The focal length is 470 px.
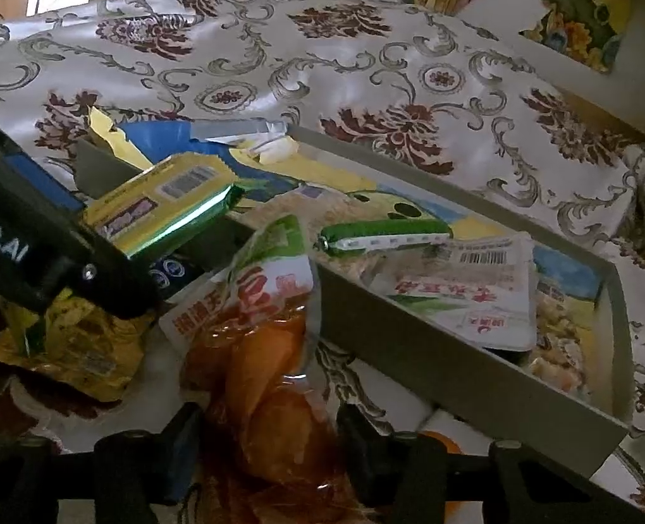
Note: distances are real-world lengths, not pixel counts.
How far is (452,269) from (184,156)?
17.3cm

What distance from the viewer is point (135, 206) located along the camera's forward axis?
0.550 ft

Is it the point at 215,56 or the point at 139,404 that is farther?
the point at 215,56

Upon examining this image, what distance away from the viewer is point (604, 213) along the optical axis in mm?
492

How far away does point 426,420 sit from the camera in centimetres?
18.9

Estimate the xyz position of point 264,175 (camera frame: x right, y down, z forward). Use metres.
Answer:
(-0.050, -0.077, 0.411)

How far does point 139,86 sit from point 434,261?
0.376 meters

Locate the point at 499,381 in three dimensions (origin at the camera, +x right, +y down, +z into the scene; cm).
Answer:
(7.0, 4.5, 17.2)

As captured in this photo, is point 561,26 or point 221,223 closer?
point 221,223

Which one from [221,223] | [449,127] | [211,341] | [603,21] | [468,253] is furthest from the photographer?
[603,21]

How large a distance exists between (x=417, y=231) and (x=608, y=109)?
37.58 inches

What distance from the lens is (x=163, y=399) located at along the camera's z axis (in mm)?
168

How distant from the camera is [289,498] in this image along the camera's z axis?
0.115m

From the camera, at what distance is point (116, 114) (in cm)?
37.1

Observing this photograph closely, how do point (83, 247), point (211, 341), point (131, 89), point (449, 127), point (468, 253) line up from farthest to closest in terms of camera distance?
point (449, 127)
point (131, 89)
point (468, 253)
point (211, 341)
point (83, 247)

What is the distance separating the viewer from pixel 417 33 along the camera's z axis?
679 millimetres

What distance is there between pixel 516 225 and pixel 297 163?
0.210m

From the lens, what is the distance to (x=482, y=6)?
960 mm

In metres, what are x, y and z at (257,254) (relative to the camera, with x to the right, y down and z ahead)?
(-0.023, -0.003, 0.163)

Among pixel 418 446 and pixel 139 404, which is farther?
pixel 139 404

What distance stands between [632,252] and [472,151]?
0.231m

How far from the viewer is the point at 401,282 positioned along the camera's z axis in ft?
0.854

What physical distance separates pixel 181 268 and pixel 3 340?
96 millimetres
